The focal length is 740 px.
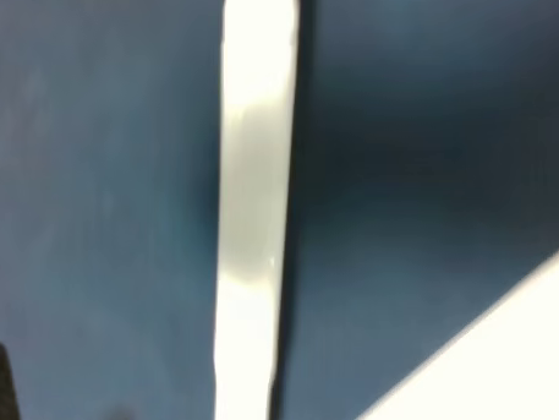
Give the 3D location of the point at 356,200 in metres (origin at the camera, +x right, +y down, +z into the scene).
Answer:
(0.021, -0.003, 0.202)

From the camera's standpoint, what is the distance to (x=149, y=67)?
0.194 meters

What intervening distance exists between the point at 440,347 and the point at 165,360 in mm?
81

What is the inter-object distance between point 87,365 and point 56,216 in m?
0.047

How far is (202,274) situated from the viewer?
21.2 centimetres

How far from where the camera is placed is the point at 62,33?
0.193 meters

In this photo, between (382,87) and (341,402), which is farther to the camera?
(341,402)

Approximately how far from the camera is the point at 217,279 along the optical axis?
20.6 centimetres

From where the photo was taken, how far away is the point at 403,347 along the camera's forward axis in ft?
0.717

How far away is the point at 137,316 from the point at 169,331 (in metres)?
0.010

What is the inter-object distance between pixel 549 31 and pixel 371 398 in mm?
116

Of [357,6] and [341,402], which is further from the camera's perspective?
[341,402]

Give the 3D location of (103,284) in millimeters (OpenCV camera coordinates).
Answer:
(-51, 21, 215)

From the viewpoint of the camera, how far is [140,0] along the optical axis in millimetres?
189

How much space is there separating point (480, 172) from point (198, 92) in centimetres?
7.8

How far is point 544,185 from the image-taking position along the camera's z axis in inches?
7.87

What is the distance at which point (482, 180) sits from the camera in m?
0.199

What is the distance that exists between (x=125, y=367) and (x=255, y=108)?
92 millimetres

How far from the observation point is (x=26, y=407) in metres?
0.230

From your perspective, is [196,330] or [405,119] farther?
[196,330]

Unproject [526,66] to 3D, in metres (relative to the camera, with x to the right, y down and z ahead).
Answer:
(0.063, -0.036, 0.189)
